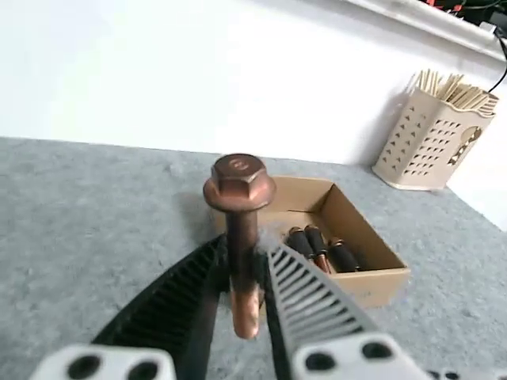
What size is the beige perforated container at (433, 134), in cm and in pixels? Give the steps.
Actual size ~ 15.5 cm
Edges: (408, 189), (452, 106)
Apparent size = sqrt((452 - 408)**2 + (189 - 106)**2) = 94 px
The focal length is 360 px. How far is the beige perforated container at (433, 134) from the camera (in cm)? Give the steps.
Distance from the camera = focal length * actual size / apparent size = 360 * 15.5 / 94 = 59.4 cm
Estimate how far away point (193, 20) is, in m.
0.41
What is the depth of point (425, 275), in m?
0.43
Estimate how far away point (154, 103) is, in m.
0.45
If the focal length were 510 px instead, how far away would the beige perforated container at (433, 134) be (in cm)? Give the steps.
Distance from the camera = focal length * actual size / apparent size = 510 * 15.5 / 94 = 84.1 cm
